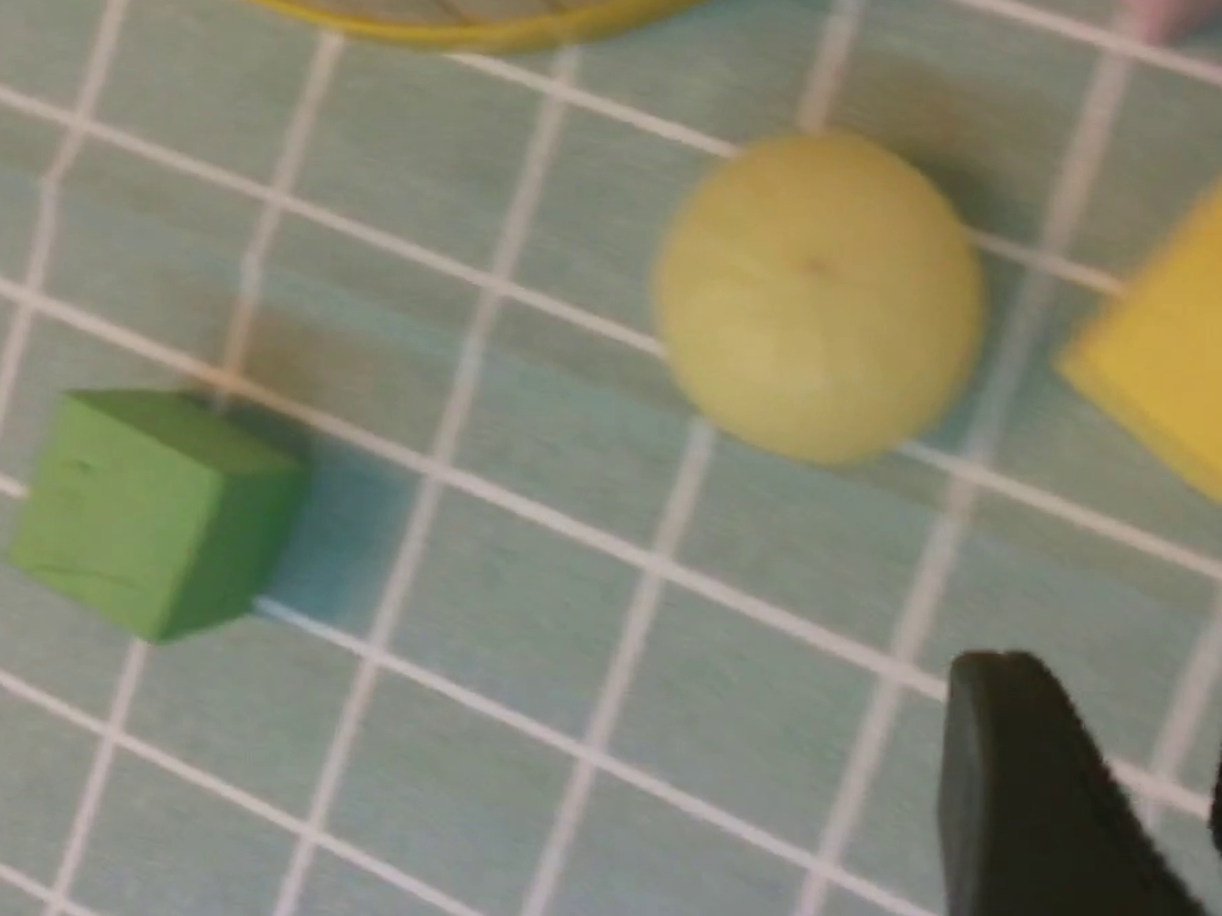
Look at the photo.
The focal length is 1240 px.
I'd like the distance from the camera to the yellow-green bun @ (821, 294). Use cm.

20.0

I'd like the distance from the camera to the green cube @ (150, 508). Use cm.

22.8

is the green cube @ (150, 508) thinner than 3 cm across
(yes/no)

no

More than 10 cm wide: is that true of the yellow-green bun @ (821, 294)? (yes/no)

no

